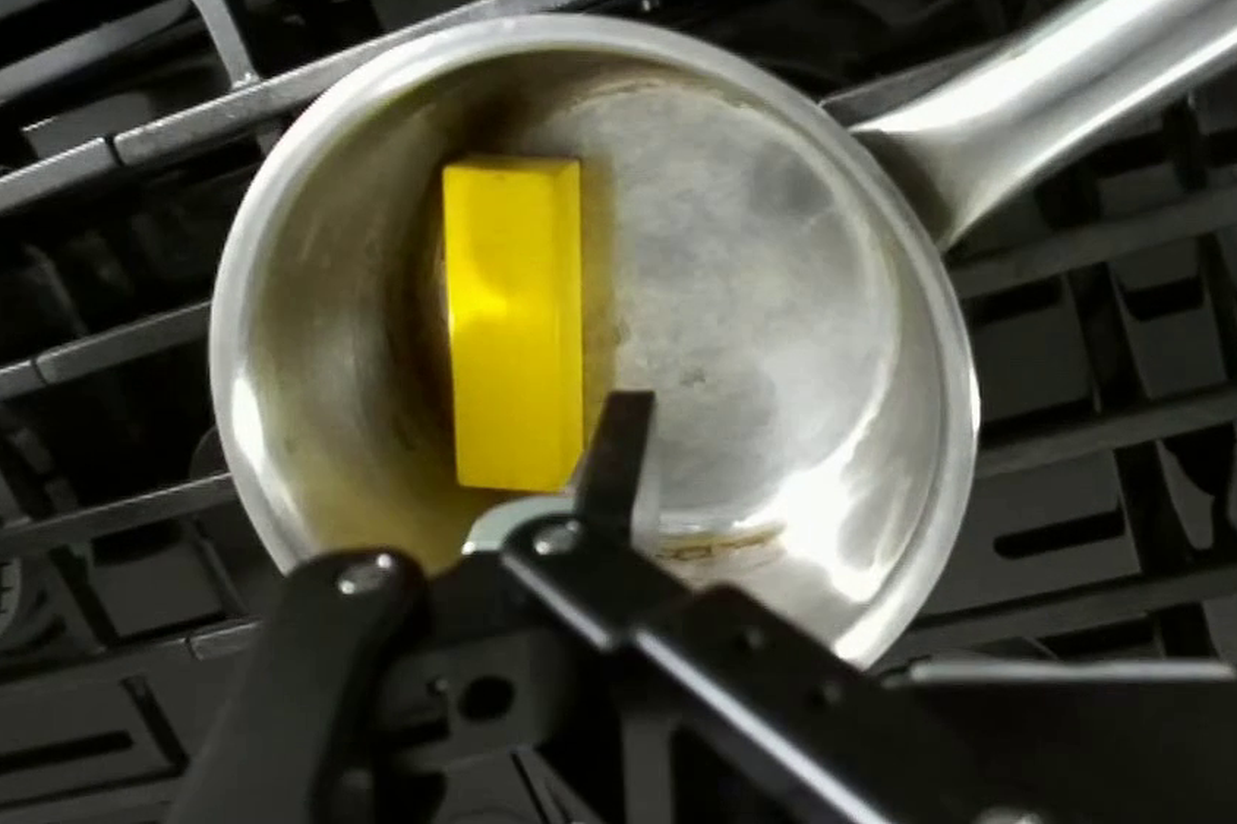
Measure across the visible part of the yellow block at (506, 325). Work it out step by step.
Actual span ≈ 3.3 cm
Edge pixels: (447, 326), (583, 325)
Span in pixels = √((583 - 447)² + (326 - 325)²) = 136 px
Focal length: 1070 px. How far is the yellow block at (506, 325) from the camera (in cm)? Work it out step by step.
Depth = focal length · actual span / span in pixels = 1070 · 3.3 / 136 = 26.0 cm
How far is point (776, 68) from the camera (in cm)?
31.4
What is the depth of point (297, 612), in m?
0.10
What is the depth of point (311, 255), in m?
0.23
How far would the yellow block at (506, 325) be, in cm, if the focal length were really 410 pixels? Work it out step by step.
Depth = focal length · actual span / span in pixels = 410 · 3.3 / 136 = 9.9 cm
